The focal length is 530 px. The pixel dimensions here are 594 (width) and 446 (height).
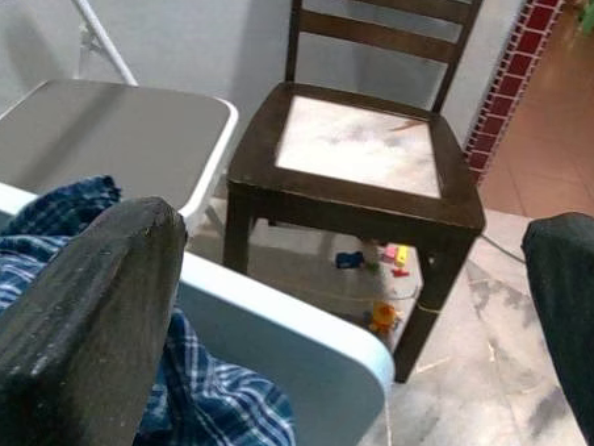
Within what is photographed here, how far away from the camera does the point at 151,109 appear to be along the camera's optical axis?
965 millimetres

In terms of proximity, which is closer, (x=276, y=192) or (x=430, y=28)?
(x=276, y=192)

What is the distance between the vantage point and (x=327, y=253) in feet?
4.410

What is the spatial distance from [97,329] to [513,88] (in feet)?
4.050

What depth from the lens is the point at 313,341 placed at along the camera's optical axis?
0.358 metres

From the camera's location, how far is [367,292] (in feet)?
4.159

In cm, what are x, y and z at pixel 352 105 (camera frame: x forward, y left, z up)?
(106.9, -11.2, 23.4)

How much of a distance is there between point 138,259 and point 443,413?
109.8 cm

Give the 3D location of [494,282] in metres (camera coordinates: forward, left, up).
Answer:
(1.374, -0.517, -0.155)

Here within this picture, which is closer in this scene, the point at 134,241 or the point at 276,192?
the point at 134,241

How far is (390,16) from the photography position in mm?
1086

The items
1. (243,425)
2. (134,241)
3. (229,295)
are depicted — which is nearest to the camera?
(134,241)

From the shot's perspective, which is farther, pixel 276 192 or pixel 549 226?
pixel 276 192

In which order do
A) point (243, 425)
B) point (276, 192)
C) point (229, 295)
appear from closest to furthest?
point (243, 425), point (229, 295), point (276, 192)

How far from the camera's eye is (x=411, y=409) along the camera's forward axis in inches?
41.71

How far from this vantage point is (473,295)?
1325 millimetres

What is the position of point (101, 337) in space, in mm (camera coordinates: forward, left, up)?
(69, 24, -14)

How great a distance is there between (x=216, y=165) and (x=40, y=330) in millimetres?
815

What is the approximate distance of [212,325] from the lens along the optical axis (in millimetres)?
381

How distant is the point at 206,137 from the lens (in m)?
0.920

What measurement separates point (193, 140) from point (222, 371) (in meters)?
0.674

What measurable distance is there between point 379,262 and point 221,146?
23.56 inches

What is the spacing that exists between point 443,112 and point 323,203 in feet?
1.792
